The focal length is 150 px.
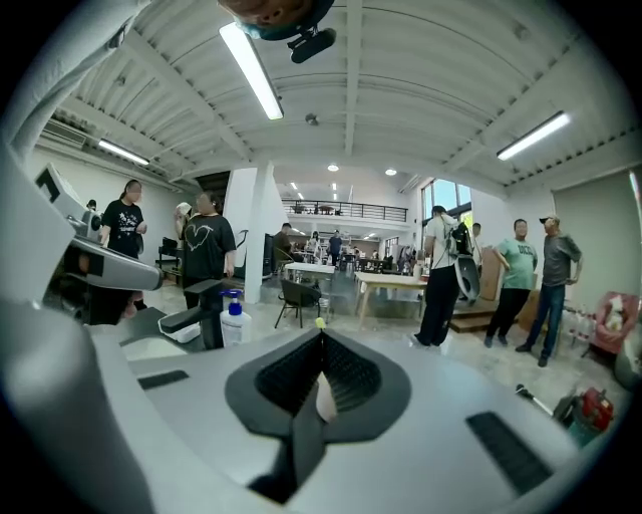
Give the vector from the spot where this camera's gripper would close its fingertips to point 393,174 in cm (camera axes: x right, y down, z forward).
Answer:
(130.1, -150.8, 224.6)

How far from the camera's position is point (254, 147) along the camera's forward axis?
6.300 ft

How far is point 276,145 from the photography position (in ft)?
6.27

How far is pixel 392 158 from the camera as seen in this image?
2040mm

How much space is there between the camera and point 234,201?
2.81 m

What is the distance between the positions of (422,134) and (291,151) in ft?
6.25

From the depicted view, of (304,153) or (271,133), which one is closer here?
(271,133)

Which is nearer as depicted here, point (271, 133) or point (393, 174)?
point (271, 133)

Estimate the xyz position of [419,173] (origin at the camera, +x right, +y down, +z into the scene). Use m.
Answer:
(1.668, -1.397, 2.102)

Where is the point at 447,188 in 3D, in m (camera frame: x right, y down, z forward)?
(2.471, -1.317, 2.289)

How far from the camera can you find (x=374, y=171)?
2321 millimetres

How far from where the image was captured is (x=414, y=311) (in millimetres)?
2191

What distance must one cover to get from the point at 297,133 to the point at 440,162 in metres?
2.31

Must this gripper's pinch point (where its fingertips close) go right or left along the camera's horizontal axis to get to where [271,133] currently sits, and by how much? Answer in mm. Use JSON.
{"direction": "left", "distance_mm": 671}

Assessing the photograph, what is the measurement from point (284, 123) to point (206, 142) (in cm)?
119.8

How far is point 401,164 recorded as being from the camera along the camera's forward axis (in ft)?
6.91

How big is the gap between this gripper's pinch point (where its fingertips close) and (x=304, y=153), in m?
2.62

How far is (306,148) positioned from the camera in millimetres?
1995

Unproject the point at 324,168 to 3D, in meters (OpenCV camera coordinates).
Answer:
(0.058, -1.498, 2.370)

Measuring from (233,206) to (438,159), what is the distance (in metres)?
3.89

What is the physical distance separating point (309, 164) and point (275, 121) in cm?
88.6

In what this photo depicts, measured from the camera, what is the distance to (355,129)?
5.180ft

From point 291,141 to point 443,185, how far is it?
2897mm
